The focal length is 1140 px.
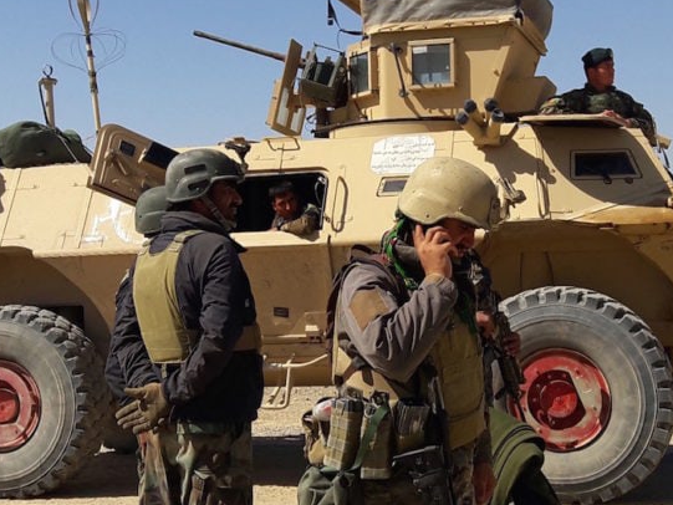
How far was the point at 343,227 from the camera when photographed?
24.5ft

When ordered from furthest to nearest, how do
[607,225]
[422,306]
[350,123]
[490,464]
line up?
[350,123] > [607,225] > [490,464] > [422,306]

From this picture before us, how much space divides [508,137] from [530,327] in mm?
1345

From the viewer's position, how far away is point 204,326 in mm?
4016

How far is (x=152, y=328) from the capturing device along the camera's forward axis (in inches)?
168

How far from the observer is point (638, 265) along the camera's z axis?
747 cm

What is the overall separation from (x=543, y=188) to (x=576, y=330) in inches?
38.2

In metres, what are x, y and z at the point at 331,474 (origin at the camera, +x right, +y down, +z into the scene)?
(-0.01, 0.65, 3.33)

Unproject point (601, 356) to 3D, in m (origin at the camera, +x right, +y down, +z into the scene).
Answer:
(1.61, 0.63, 6.88)

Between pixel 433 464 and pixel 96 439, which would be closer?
pixel 433 464

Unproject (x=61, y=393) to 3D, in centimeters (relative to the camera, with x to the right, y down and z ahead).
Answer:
(-184, 95, 772)

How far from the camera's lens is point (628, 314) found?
273 inches

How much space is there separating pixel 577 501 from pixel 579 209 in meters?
1.82

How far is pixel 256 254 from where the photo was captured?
756 centimetres

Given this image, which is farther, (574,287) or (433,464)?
(574,287)

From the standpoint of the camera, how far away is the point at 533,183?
7315 mm

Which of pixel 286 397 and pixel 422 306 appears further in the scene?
pixel 286 397

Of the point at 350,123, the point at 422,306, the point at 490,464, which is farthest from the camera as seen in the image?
the point at 350,123

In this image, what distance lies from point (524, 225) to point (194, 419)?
11.8 feet

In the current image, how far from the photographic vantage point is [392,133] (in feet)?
26.3

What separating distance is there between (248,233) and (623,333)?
2.55 metres

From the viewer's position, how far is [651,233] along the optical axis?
23.0 ft

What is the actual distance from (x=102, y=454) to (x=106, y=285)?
234cm
